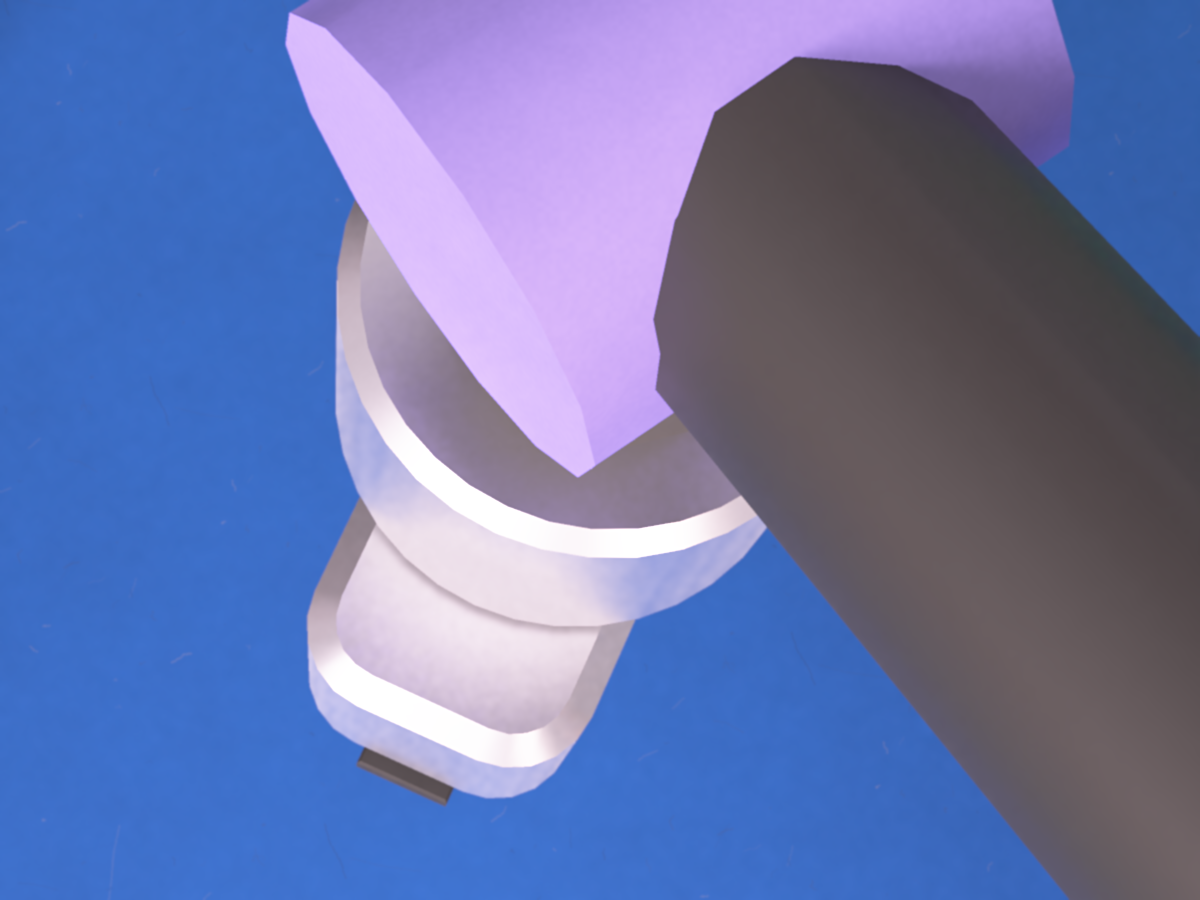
nearer of the point at (1154, 328) and the point at (486, 860) - The point at (1154, 328).
Euclidean distance the point at (1067, 34) to the point at (477, 577) - 1.1 m.
depth reading for the point at (809, 860) - 1.3 m.
